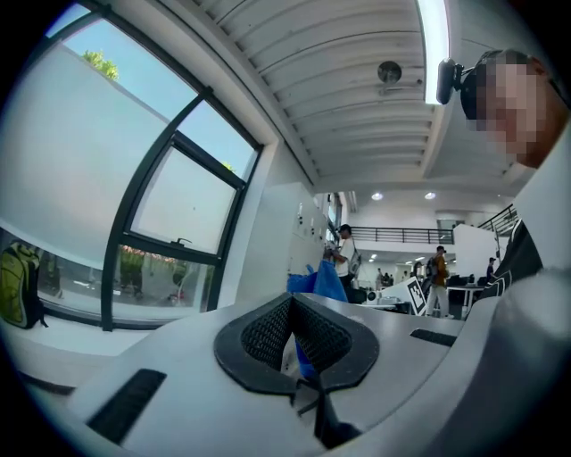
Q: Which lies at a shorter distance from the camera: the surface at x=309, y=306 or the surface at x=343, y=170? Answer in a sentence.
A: Out of the surface at x=309, y=306 and the surface at x=343, y=170, closest to the camera is the surface at x=309, y=306.
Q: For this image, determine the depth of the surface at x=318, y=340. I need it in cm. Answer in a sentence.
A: From where the picture was taken, the surface at x=318, y=340 is about 7.1 centimetres away.
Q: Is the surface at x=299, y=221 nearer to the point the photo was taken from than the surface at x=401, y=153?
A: Yes
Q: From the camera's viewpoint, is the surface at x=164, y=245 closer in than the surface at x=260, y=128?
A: Yes
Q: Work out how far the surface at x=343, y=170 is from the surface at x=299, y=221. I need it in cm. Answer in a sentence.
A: The direct distance between the surface at x=343, y=170 and the surface at x=299, y=221 works out to 176.9 centimetres.
